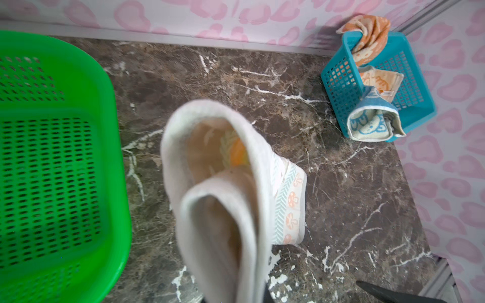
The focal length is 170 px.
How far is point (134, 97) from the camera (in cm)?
29.3
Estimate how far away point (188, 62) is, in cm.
34.5
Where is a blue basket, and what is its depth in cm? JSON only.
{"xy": [413, 102], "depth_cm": 55.3}
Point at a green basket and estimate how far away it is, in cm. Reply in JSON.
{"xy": [66, 222], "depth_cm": 22.3}
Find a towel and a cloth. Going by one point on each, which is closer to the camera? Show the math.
Towel: pixel (372, 120), depth ≈ 36.3 cm
Cloth: pixel (372, 25), depth ≈ 42.1 cm
Depths: 36.3 < 42.1
Closer: towel
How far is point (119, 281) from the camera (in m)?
0.236
